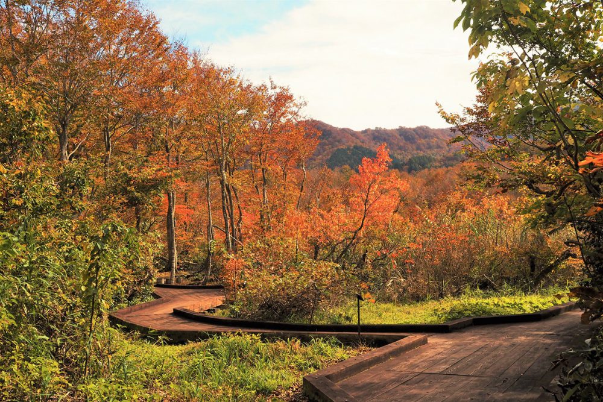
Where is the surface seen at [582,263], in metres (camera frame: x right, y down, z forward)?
(5.87, 1.30, 8.96)

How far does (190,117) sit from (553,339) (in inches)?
595

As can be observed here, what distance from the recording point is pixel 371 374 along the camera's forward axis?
462 centimetres

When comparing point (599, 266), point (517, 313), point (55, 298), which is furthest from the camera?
point (517, 313)

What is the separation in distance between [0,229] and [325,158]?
59432 millimetres

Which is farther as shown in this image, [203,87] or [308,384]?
[203,87]

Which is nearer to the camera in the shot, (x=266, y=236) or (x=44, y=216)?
(x=44, y=216)

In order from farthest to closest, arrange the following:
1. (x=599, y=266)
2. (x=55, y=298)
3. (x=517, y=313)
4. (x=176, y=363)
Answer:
(x=517, y=313), (x=176, y=363), (x=55, y=298), (x=599, y=266)

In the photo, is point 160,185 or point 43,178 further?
point 160,185

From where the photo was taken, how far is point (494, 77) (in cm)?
259

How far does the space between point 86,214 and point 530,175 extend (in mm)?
9962

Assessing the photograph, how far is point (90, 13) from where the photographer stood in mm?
11523

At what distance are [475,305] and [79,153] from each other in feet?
45.5

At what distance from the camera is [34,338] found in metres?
4.11

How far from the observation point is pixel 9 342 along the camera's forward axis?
3961 millimetres

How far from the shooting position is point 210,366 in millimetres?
5281

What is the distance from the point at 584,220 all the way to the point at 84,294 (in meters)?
5.22

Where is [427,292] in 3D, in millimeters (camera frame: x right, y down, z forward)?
(3098, 2248, 10516)

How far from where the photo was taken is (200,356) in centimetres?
580

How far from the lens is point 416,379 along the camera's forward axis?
431cm

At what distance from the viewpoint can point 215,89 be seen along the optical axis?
59.3ft

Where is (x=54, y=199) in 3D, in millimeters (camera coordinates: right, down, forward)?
(-3275, -24, 5688)

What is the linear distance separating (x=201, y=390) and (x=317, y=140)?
23.8m
